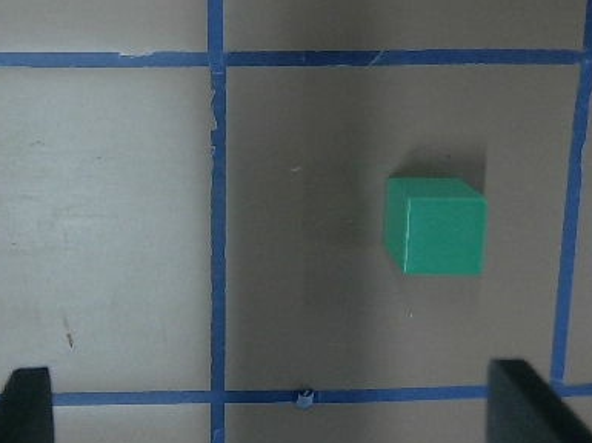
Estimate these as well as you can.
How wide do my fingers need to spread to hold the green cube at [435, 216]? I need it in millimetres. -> Just about 62 mm.
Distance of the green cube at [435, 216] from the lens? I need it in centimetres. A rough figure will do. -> Looks like 43 cm.
